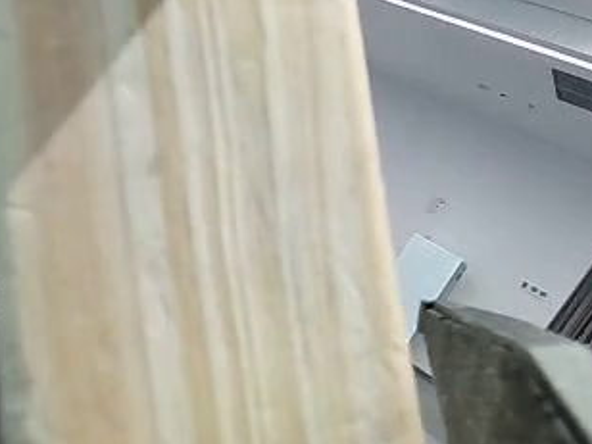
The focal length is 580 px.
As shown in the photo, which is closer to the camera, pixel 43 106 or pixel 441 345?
pixel 43 106

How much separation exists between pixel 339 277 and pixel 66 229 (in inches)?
1.35

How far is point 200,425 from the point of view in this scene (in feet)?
0.214

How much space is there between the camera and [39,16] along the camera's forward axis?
6.9cm

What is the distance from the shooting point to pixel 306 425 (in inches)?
2.73

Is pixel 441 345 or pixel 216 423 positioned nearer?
pixel 216 423

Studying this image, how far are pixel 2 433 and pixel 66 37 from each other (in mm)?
47

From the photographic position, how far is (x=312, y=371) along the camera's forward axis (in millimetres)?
72

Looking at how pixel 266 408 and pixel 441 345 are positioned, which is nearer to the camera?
pixel 266 408

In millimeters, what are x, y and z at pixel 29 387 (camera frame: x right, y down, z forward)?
(-29, 18, 60)

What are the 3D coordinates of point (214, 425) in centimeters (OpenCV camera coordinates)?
(-1.0, 2.4, 6.6)

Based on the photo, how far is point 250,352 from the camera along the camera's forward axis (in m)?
0.070

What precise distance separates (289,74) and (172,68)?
0.016 metres

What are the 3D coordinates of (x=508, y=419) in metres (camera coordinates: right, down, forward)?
(0.028, 0.026, 0.077)

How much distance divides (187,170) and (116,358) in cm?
2.5

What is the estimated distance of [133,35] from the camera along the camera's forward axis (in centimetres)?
7.2

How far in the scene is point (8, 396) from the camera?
6.0 centimetres

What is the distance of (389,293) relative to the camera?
7.7cm

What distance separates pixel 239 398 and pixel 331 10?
0.053m

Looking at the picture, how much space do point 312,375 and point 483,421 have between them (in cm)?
2.9

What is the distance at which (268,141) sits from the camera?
0.077 m
